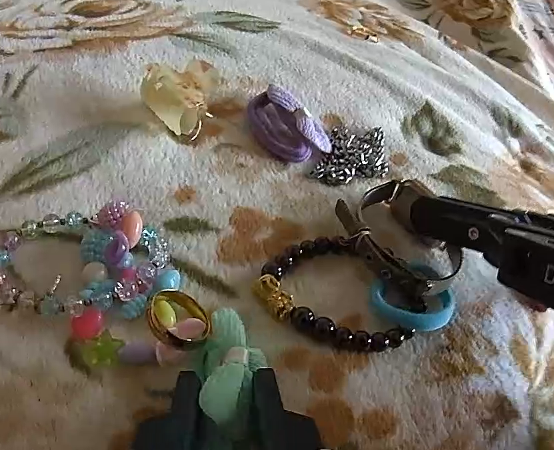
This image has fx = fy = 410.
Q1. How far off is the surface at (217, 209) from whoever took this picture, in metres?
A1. Approximately 0.153 metres.

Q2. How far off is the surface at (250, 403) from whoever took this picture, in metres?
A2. Approximately 0.096 metres.

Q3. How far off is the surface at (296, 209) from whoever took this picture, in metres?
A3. Approximately 0.164 metres.

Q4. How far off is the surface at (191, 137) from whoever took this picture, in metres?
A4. Approximately 0.176 metres.

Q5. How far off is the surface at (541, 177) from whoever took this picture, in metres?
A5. Approximately 0.244 metres.

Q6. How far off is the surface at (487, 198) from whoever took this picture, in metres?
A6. Approximately 0.206 metres.

